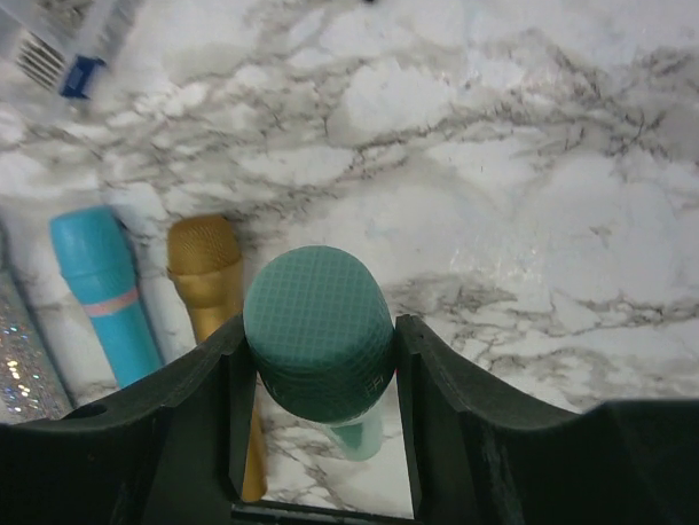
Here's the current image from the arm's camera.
i need the depth for the spot at <554, 350>
(Unit: cm) A rough figure will do. -> 32 cm
nearer the camera? the spot at <387, 249> or the spot at <559, 503> -> the spot at <559, 503>
How far does the spot at <415, 111> lie from the point of view of this shot (cm)? A rough figure will do. -> 28 cm
How far does the camera sit from the spot at <76, 421> (cm)? A rough figure will do. -> 6 cm
The spot at <299, 20> is how far from the camera (cm)? A rough figure will do. -> 27 cm
depth of the spot at <335, 482>
(Unit: cm) A rough figure will do. -> 38 cm
What is the direct line distance between the spot at <76, 421> and the spot at <387, 249> (cm)? A rough figure will do. -> 26 cm
how far away is the spot at <415, 111> from the spot at <554, 350>
(Unit: cm) A rough figure will do. -> 19 cm
